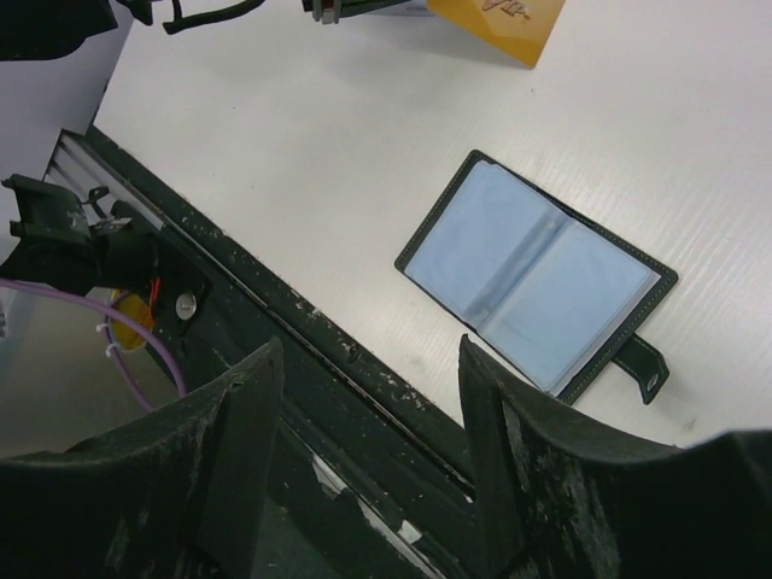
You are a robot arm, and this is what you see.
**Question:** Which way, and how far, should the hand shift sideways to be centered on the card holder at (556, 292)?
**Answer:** 11.2 cm to the right

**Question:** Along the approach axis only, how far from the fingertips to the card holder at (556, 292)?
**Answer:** 11.0 cm

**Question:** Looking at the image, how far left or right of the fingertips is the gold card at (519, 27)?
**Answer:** 9.6 cm to the right

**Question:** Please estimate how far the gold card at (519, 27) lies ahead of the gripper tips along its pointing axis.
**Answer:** 25.9 cm

